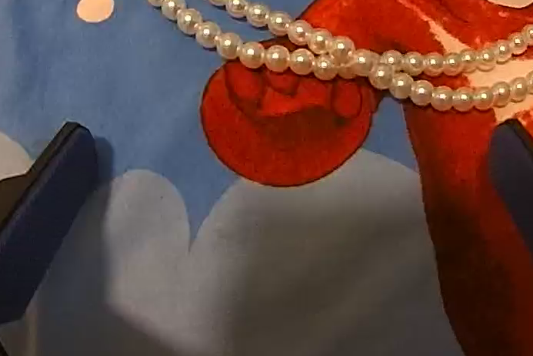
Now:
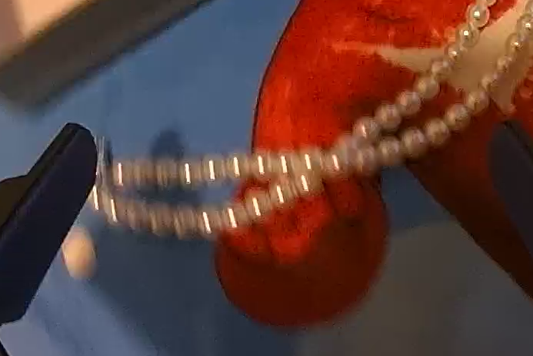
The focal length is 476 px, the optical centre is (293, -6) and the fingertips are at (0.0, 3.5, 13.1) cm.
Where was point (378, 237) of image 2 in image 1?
[350, 146]
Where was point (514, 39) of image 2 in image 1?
out of view
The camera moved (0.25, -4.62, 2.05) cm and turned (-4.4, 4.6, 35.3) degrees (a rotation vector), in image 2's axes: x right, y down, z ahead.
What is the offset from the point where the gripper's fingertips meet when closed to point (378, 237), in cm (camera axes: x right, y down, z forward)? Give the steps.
Match in image 1: (350, 146)
Lens distortion: too large to triangulate
Depth ≈ 11.3 cm
Right of the camera ≈ 2.3 cm
Down from the camera ≈ 6.4 cm
Offset = (right, down, depth) − fingertips = (2.3, 6.4, 11.3) − (0.0, 3.5, 13.1) = (2.3, 2.9, -1.8) cm
Between the fingers? no
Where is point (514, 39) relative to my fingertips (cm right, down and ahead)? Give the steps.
Match in image 1: out of view, so can't triangulate
Depth ≈ 13.8 cm
Right of the camera ≈ 7.0 cm
Down from the camera ≈ 1.4 cm
Offset = (right, down, depth) − fingertips = (7.0, 1.4, 13.8) − (0.0, 3.5, 13.1) = (7.0, -2.1, 0.7) cm
Between the fingers? no
